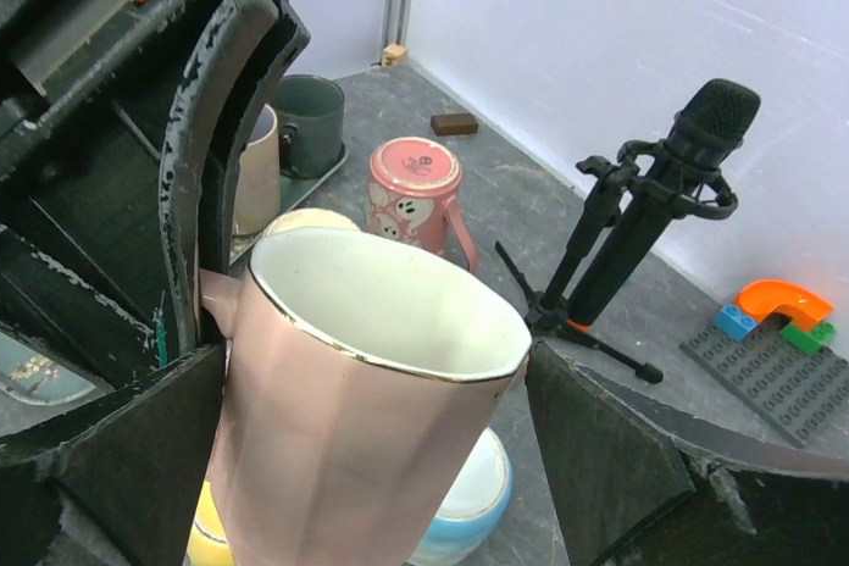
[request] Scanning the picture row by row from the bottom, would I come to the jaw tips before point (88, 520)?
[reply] no
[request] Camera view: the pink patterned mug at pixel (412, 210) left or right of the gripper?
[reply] right
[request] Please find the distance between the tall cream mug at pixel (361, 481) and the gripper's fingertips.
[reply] 4.0cm
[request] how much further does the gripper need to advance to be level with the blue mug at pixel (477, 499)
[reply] 2.3cm
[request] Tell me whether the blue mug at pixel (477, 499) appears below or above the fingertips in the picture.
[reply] below
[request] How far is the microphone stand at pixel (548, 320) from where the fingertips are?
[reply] 36.3cm
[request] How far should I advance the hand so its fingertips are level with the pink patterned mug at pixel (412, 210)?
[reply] 27.5cm
